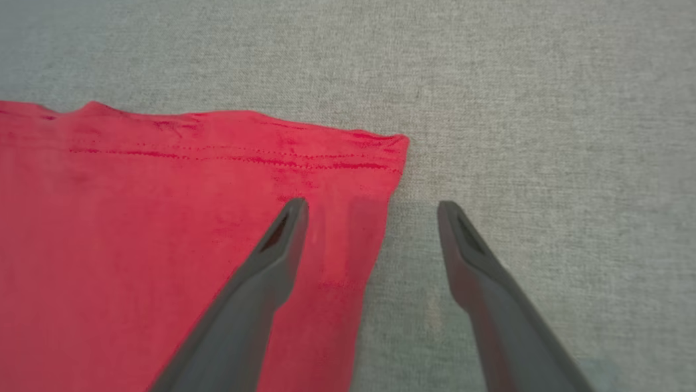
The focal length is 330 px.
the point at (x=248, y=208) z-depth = 14 cm
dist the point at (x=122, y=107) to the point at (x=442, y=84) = 16 cm
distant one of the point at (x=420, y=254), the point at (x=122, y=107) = The point at (x=122, y=107)
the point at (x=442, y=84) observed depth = 14 cm
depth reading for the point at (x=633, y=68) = 13 cm
